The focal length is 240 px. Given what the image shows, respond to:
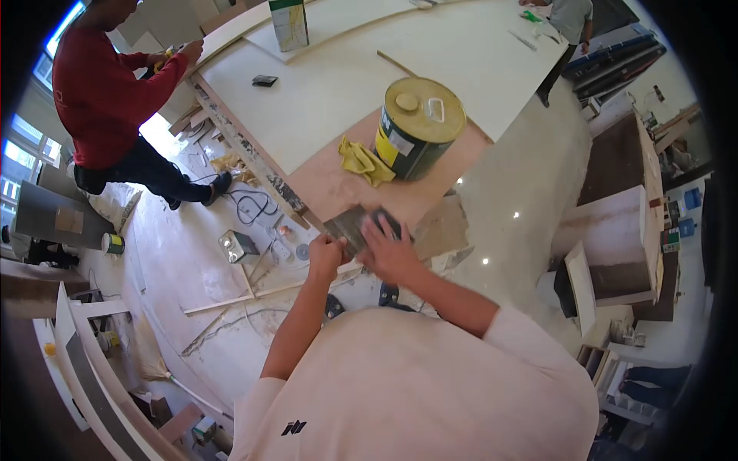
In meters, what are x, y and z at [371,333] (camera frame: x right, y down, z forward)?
(0.017, 0.157, 0.346)

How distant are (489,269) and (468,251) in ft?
1.045

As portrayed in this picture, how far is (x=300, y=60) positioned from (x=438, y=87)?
1.637ft

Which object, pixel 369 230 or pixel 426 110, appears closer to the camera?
pixel 426 110

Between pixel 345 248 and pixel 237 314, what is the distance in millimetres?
1130

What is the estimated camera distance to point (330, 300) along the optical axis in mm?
1285

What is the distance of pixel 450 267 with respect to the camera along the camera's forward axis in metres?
1.384

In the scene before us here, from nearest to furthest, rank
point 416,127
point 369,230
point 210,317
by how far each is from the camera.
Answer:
point 416,127 → point 369,230 → point 210,317

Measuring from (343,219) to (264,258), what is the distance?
93.9cm

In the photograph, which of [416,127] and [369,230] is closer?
[416,127]

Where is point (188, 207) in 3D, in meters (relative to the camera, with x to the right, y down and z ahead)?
(-1.168, -0.169, 1.299)

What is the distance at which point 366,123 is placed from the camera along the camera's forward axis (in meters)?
0.583

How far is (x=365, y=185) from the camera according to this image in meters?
0.563

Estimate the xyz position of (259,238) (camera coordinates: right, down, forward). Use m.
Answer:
(-0.590, 0.037, 1.299)

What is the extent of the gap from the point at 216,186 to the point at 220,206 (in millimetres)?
134

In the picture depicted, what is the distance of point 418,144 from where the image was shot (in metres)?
0.401

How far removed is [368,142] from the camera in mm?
582

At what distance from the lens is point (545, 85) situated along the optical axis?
1.671m

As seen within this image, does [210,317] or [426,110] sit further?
[210,317]

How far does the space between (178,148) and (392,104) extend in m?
1.848

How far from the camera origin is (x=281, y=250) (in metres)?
1.319

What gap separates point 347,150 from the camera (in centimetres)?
55.8

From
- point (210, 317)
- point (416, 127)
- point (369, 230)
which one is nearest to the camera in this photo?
point (416, 127)
